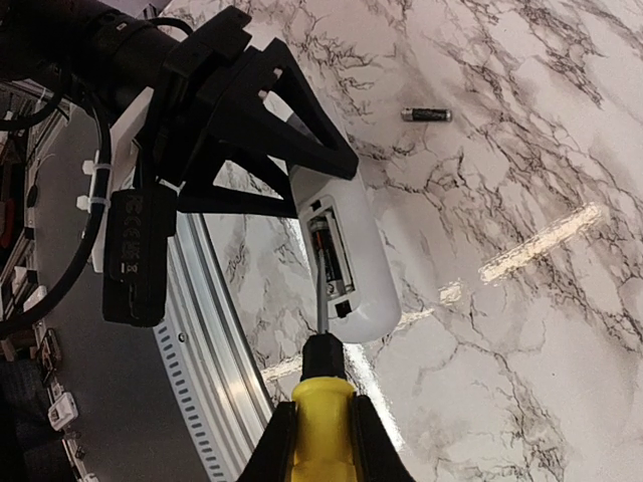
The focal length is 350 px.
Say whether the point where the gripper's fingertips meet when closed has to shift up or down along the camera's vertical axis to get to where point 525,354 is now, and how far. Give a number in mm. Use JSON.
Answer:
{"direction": "down", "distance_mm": 35}

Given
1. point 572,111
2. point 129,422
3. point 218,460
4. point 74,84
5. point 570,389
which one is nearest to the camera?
point 74,84

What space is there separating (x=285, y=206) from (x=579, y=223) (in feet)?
0.707

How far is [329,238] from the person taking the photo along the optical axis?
0.584 feet

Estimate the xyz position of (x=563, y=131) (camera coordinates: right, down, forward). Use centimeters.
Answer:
(19.9, -8.5, 21.7)

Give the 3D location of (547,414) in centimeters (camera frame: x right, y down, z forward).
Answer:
(17.7, 13.3, 19.8)

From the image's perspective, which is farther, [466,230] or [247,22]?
[466,230]

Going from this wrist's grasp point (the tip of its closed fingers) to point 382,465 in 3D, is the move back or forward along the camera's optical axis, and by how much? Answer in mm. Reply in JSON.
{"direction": "back", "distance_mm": 34}

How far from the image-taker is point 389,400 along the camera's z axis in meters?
0.255

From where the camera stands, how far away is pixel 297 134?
0.492ft

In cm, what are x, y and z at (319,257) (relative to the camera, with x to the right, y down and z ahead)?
(0.3, 1.0, 17.9)

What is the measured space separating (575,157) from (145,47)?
0.295 metres

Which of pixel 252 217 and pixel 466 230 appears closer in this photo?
pixel 466 230

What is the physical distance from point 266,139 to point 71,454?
0.732 meters

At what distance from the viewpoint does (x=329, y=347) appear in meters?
0.102

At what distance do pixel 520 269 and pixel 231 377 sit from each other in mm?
280

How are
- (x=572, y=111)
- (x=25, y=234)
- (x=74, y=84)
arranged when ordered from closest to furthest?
(x=74, y=84), (x=572, y=111), (x=25, y=234)

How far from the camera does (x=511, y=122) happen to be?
0.778 feet

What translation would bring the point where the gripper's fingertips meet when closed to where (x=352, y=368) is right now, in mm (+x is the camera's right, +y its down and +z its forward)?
(30, 56, 179)

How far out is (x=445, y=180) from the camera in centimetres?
25.8

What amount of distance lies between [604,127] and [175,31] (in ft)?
1.872

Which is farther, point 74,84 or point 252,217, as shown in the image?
point 252,217

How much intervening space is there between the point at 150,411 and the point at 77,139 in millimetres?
518

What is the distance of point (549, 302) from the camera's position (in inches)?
8.33

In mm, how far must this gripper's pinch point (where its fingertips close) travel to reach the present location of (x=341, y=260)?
89

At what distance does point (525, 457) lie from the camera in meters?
0.198

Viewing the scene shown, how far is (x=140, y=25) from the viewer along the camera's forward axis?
0.133 metres
